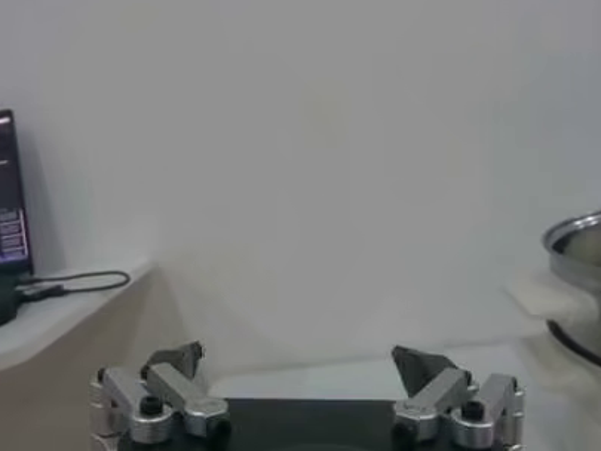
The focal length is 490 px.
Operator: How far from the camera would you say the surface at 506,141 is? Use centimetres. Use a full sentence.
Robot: In this image, the depth of the surface at 506,141 is roughly 67.1 cm.
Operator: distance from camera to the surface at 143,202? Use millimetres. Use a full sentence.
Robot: The z-distance from the camera to the surface at 143,202 is 713 mm.
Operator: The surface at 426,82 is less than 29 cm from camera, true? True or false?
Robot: false
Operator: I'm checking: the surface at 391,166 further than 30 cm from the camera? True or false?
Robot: true
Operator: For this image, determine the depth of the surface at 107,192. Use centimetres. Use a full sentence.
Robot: Relative to the camera, the surface at 107,192 sits at a depth of 71.5 cm.
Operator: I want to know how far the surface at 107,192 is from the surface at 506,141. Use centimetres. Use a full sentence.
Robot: The segment joining the surface at 107,192 and the surface at 506,141 has a length of 56.8 cm.
